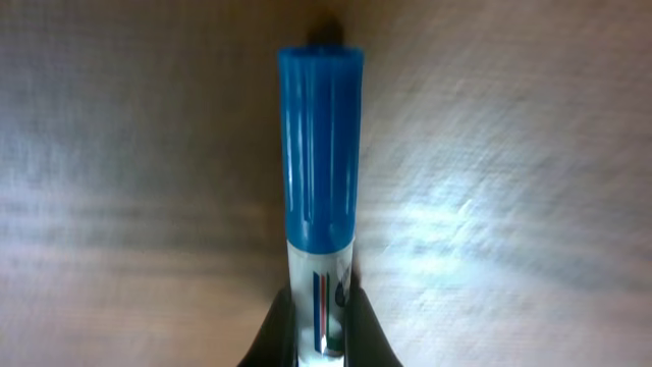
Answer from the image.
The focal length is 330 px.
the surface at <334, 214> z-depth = 3 in.
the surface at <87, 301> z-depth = 4 in.
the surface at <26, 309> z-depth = 4 in.
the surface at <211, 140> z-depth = 3 in.
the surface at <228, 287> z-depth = 4 in.
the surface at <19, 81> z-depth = 3 in.
